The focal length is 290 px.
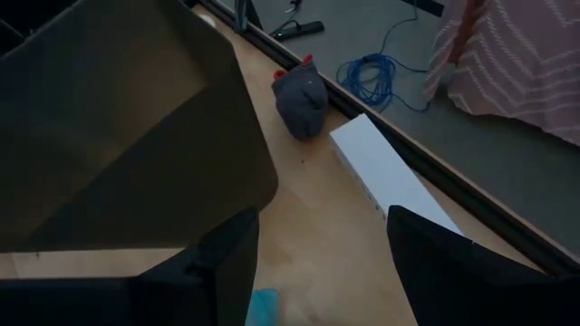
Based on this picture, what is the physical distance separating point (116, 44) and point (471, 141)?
113.1 centimetres

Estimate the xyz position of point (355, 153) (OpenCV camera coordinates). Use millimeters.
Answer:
(72, -14, 339)

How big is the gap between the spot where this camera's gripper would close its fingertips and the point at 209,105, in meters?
0.124

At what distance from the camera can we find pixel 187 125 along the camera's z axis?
0.195 metres

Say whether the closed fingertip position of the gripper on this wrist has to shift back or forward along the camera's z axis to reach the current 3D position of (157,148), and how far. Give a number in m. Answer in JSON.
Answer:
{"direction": "forward", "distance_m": 0.082}

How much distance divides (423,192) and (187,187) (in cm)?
23.3

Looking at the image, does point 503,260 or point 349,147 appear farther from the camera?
point 349,147

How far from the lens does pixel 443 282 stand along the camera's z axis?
0.069 meters

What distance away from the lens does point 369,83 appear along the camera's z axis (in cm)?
128.7

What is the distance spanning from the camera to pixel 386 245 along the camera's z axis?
339 mm

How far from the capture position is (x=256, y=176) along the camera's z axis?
312mm

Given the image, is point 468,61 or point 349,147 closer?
point 349,147

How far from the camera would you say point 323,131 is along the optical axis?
41.7 centimetres

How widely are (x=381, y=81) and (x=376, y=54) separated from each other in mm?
150

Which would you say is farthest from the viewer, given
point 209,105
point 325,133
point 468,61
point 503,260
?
point 468,61

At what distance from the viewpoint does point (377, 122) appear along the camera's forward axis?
388 mm

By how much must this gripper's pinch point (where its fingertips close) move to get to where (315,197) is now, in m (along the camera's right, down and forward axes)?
(0.019, 0.024, 0.272)

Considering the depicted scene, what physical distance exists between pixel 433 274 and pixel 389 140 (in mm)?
320

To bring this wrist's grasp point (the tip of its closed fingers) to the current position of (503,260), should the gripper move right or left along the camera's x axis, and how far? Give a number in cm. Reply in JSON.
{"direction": "right", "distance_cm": 3.6}

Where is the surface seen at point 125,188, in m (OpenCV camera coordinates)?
(-0.112, 0.016, 0.195)

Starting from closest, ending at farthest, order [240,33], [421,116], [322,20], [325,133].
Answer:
1. [325,133]
2. [240,33]
3. [421,116]
4. [322,20]

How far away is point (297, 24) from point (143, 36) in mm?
1351

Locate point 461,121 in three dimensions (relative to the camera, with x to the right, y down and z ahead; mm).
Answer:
(637, -164, 1102)

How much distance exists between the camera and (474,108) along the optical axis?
0.998 metres

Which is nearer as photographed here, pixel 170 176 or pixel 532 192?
pixel 170 176

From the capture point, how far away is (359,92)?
4.200 feet

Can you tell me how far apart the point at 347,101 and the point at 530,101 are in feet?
2.703
